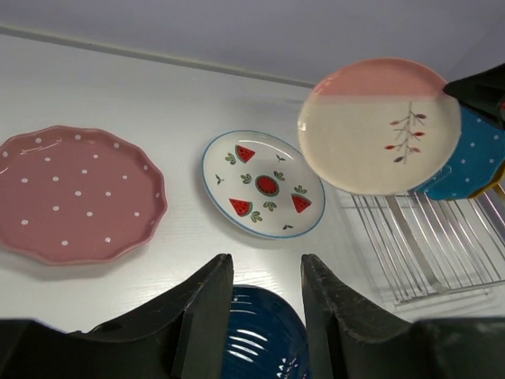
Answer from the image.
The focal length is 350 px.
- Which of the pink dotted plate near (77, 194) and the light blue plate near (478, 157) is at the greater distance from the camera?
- Looks like the light blue plate.
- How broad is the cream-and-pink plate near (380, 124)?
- Around 20.2 centimetres, I'd say.
